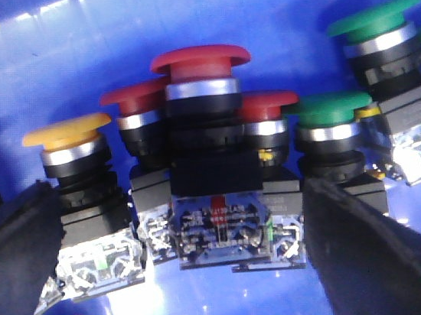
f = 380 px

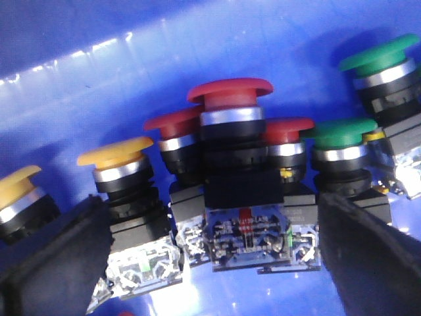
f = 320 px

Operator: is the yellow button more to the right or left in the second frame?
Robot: left
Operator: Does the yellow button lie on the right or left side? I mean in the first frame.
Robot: left
